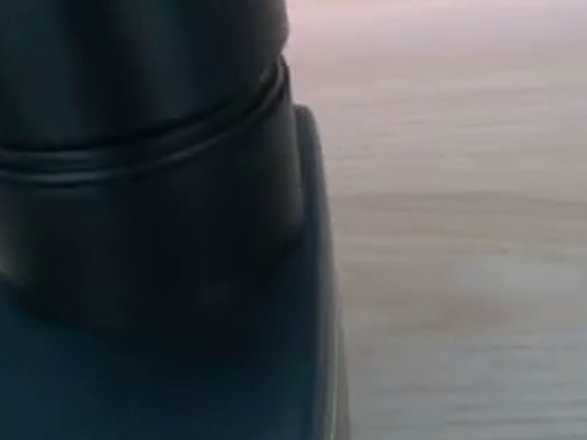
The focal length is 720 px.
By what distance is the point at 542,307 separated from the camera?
0.673 feet

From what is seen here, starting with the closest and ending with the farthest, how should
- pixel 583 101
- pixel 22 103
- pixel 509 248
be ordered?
pixel 22 103, pixel 509 248, pixel 583 101

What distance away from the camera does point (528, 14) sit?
344mm

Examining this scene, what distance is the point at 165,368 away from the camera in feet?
0.23

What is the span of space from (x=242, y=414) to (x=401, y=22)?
0.31m

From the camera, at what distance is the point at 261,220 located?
77 mm

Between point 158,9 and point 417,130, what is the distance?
22.7 centimetres

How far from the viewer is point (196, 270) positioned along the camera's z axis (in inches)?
2.91

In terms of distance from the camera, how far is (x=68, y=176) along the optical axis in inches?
2.57

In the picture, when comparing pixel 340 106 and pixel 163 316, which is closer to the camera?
pixel 163 316

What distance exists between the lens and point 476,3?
35.8 cm

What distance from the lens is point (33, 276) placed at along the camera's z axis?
0.244ft

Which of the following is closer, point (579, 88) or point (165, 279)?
point (165, 279)

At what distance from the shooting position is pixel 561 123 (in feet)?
0.90

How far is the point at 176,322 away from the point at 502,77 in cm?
25.7

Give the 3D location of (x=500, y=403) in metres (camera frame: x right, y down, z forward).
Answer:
(0.053, 0.047, 0.181)

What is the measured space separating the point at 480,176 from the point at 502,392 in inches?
3.67

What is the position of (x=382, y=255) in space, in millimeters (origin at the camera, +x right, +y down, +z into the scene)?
(28, 12, 227)

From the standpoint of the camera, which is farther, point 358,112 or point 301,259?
point 358,112

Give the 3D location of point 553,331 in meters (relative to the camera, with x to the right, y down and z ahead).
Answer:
(0.072, 0.031, 0.198)

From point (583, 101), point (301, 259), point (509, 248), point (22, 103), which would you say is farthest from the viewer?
point (583, 101)

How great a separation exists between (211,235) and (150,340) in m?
0.01
